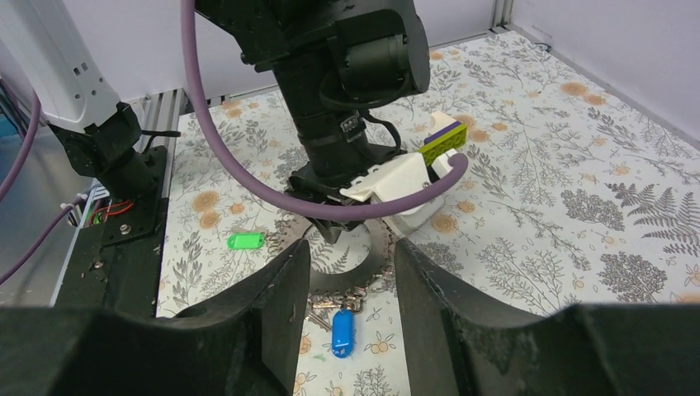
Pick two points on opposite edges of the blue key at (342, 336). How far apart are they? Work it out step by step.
True size ≈ 4.5 cm
Endpoints: (342, 309), (342, 357)
Size in pixels = 357 - 309 = 48 px
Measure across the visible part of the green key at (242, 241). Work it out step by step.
True size ≈ 4.9 cm
Endpoints: (227, 242), (264, 240)
Size in pixels = √((264 - 227)² + (242 - 240)²) = 37 px
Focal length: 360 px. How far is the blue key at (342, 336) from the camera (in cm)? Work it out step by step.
Distance = focal length × true size / size in pixels = 360 × 4.5 / 48 = 33.8 cm
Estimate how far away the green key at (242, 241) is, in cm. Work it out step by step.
Distance = focal length × true size / size in pixels = 360 × 4.9 / 37 = 47.7 cm
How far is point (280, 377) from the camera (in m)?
0.091
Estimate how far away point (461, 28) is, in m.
0.821
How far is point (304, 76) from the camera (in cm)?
26.9
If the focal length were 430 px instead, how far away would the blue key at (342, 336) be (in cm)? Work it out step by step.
Distance = focal length × true size / size in pixels = 430 × 4.5 / 48 = 40.3 cm
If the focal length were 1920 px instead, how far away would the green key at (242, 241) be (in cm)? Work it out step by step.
Distance = focal length × true size / size in pixels = 1920 × 4.9 / 37 = 254.3 cm
